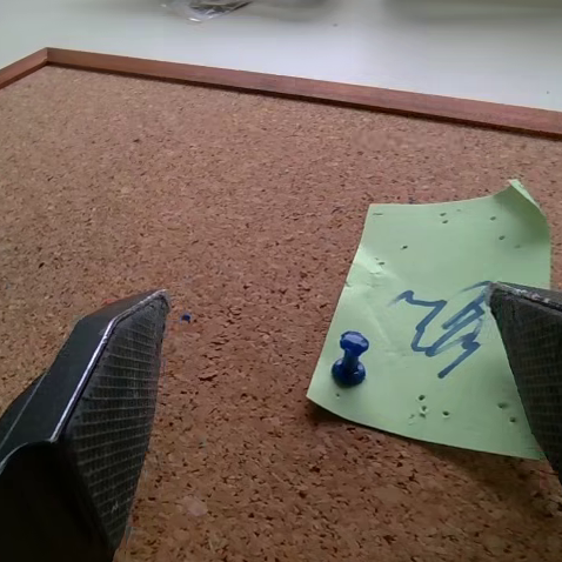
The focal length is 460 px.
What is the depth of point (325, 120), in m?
0.20
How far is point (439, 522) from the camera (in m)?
0.09
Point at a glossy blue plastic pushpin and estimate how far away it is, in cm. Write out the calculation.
Location: (348, 358)
Endpoints: (346, 387), (353, 330)
Size in the image = √((353 - 346)² + (387 - 330)²) = 57 px
Real size ≈ 1.4 cm
Distance from the camera = focal length × real size / size in the image = 460 × 1.4 / 57 = 11.3 cm
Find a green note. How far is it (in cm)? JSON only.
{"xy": [453, 340], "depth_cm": 11.5}
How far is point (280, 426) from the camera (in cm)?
10.4
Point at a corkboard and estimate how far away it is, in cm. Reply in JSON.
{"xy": [135, 175], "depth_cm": 18.2}
